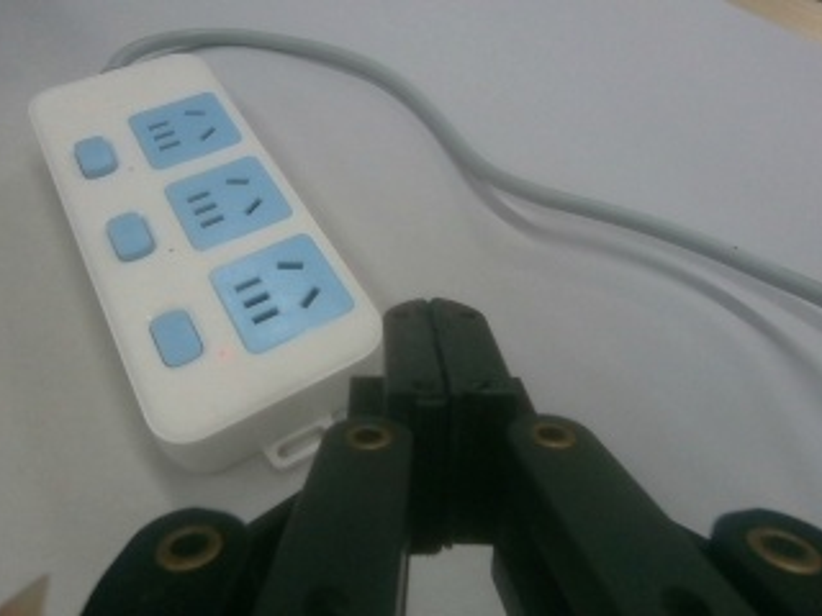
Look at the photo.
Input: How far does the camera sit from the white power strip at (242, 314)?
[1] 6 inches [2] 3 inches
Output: [1]
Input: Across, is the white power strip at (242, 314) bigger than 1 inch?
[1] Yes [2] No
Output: [1]
